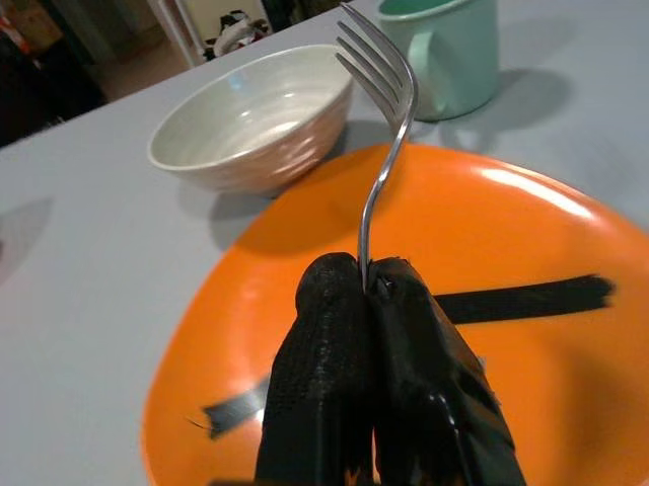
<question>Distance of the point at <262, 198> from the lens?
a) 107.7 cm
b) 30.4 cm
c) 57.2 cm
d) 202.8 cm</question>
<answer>b</answer>
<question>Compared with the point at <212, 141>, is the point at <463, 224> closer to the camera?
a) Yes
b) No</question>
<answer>a</answer>
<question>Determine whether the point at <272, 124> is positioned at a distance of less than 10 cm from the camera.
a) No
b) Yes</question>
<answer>a</answer>
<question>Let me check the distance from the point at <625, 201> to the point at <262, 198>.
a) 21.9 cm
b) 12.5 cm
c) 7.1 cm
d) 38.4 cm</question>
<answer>a</answer>
